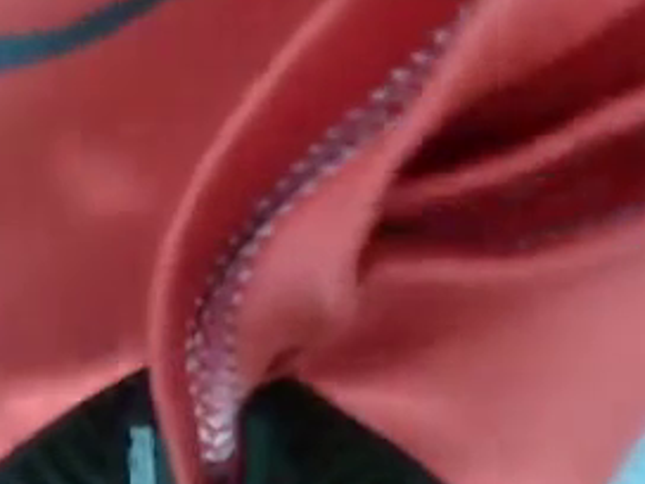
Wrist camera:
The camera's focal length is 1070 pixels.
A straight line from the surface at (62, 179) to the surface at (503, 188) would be 5.0 cm long.
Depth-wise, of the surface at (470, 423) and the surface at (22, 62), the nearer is the surface at (22, 62).
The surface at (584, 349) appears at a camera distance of 13.2 cm.
